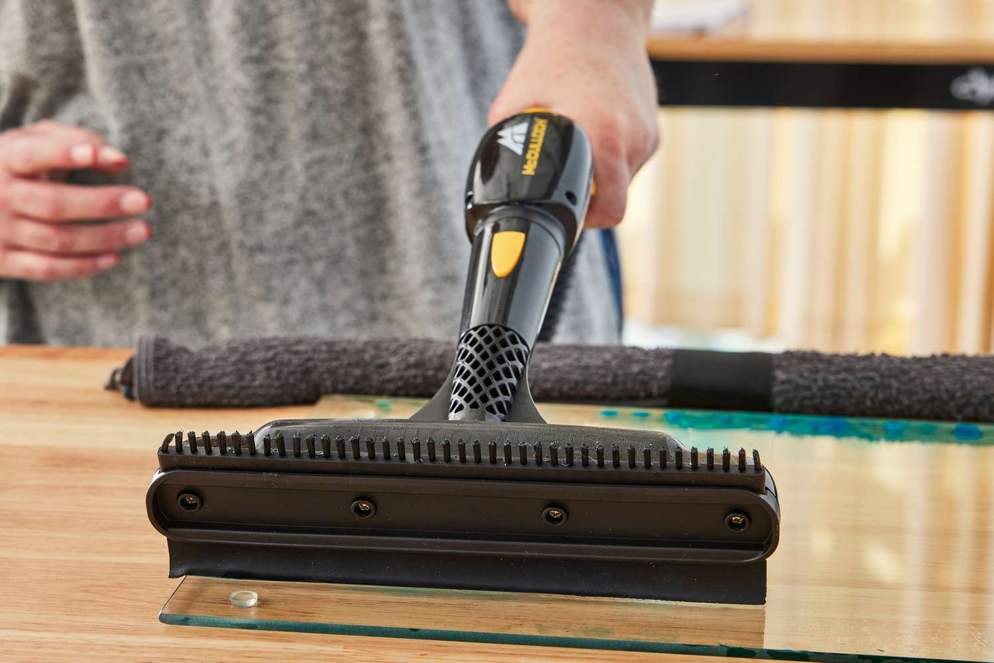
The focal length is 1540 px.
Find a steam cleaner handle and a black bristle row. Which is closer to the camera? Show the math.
Steam cleaner handle: at (523, 218), depth ≈ 82.2 cm
Black bristle row: at (462, 450), depth ≈ 65.0 cm
Comparison: 65.0 < 82.2
Answer: black bristle row
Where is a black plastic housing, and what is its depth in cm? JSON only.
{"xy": [470, 509], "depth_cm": 65.3}
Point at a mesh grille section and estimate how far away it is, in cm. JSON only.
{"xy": [487, 373], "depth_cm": 75.3}
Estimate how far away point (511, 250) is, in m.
0.80
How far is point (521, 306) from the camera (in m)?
0.78
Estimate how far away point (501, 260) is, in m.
0.80
